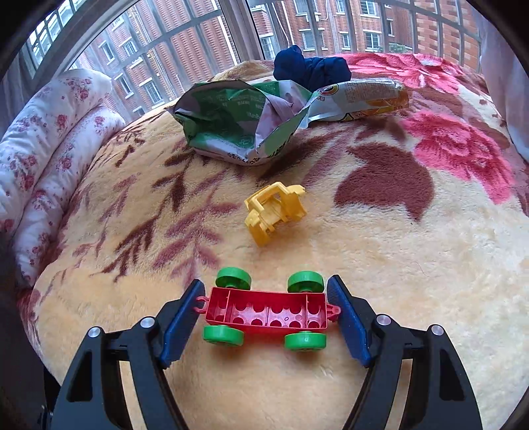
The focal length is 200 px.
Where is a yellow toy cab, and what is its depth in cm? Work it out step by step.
Location: (274, 212)
Edges: (247, 227), (303, 187)
Size in pixels = √((303 - 247)² + (227 - 187)²) = 69 px
Physical size ≈ 4.6 cm
Distance from the camera = focal length × physical size / size in pixels = 200 × 4.6 / 69 = 13.3 cm
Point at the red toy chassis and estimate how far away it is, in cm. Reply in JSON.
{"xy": [268, 313], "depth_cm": 9.5}
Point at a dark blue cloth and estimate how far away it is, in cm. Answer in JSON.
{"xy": [311, 71], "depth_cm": 20.1}
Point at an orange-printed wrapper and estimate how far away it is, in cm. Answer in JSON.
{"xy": [364, 99], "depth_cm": 16.9}
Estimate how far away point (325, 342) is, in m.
0.08
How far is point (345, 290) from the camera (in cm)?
9.5
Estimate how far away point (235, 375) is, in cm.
8.5
